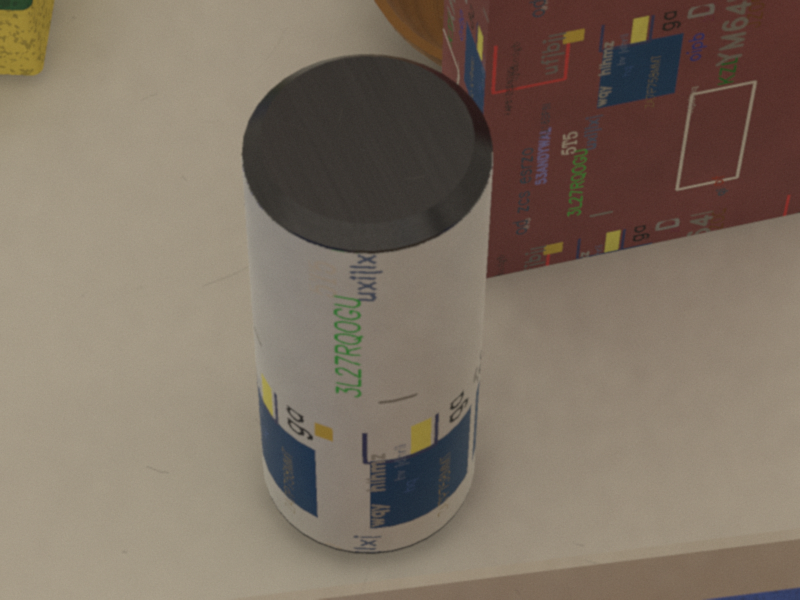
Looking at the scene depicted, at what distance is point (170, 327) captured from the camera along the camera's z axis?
2.179ft

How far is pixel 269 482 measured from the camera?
2.047ft

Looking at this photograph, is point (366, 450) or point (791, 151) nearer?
point (366, 450)

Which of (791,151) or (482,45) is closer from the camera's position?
(482,45)

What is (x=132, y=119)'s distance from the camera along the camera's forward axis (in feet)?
2.31

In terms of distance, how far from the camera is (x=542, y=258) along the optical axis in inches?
26.46

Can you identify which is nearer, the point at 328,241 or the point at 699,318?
the point at 328,241

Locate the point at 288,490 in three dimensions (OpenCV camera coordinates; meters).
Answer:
(-0.027, 0.046, 0.612)

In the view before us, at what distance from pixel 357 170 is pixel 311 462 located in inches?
3.72

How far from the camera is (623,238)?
26.55 inches

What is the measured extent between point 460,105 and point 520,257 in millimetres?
139

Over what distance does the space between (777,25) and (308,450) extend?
155mm

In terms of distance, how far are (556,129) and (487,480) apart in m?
0.09

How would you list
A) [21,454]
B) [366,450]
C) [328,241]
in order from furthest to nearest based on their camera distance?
[21,454]
[366,450]
[328,241]

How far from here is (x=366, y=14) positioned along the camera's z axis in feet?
2.39

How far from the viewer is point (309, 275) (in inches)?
20.85

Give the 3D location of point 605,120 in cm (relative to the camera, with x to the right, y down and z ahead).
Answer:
(5.1, -4.5, 63.0)

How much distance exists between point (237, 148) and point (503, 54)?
123 millimetres

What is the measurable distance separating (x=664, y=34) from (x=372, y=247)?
0.13m

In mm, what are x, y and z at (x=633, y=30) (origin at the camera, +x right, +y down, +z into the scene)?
(56, -64, 604)

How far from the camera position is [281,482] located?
613 millimetres

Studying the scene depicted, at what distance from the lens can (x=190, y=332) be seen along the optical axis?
0.66 metres

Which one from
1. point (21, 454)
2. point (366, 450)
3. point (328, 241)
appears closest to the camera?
point (328, 241)
